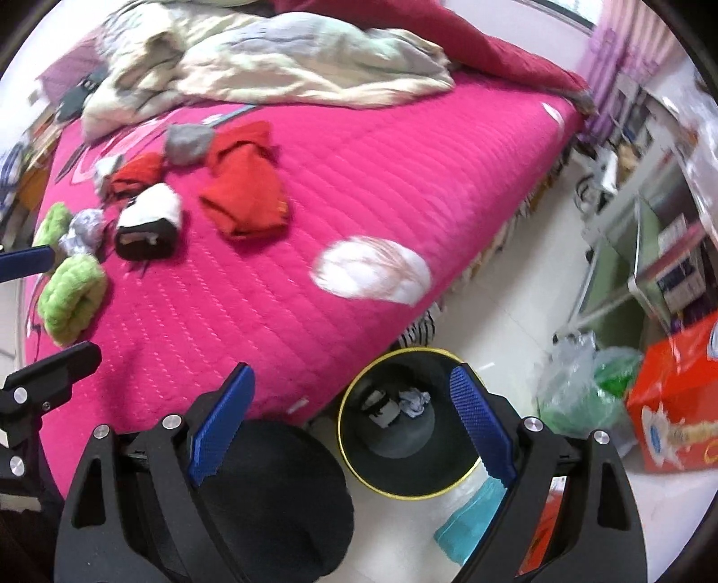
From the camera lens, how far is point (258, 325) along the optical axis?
0.615 feet

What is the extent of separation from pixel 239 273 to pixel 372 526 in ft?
2.106

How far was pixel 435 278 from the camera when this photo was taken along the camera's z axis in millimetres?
268

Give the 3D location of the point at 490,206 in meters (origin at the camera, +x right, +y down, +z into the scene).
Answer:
(0.160, -0.102, 0.280)

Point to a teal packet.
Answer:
(471, 525)

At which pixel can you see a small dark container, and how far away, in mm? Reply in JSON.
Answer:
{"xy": [382, 406], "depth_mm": 569}

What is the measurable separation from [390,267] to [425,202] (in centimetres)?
7.3

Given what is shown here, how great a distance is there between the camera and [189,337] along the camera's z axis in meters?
0.179

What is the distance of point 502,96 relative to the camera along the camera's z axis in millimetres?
353

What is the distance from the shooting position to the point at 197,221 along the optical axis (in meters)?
0.216

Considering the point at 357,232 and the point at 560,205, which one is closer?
the point at 357,232

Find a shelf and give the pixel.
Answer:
(646, 251)

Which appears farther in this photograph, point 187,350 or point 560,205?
point 560,205

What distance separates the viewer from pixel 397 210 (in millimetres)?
226

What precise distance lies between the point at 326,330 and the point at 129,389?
174mm

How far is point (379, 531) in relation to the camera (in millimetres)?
473

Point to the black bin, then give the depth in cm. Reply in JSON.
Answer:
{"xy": [404, 491], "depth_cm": 34.4}

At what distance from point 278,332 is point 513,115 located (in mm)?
468

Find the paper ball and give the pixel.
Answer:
(85, 231)

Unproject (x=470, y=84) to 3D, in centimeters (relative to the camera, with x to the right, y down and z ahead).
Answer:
(21.4, -38.1, 35.6)

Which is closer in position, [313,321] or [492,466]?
[492,466]

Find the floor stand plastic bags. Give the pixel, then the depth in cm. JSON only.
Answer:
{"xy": [579, 395], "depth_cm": 40.0}

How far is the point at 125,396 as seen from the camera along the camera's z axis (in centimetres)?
15.6
